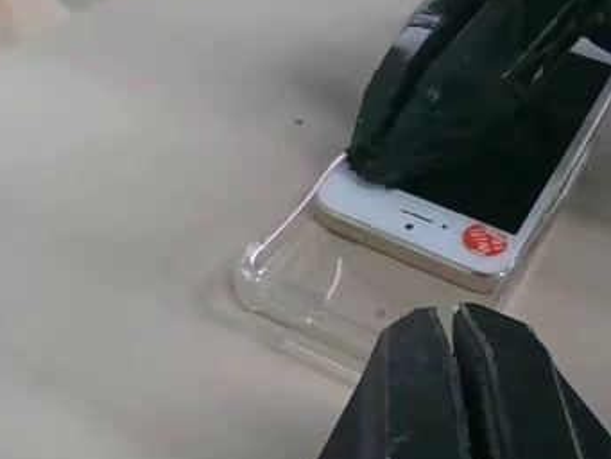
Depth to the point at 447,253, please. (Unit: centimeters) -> 16.3 cm
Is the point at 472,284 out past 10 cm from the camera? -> yes
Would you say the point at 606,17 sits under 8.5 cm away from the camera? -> no
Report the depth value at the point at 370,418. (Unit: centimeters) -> 6.8 cm
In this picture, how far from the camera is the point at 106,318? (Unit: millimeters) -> 155 mm
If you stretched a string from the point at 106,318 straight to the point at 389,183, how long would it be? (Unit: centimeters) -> 7.4 cm
